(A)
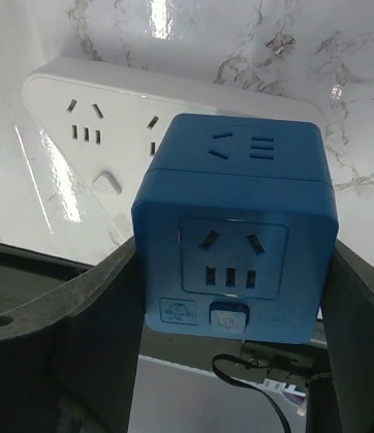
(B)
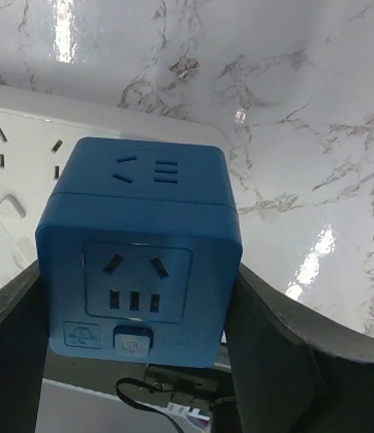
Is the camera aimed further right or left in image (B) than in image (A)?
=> Right.
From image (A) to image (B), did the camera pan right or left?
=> Right.
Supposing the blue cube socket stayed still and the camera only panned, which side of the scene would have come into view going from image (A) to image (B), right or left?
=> Right.
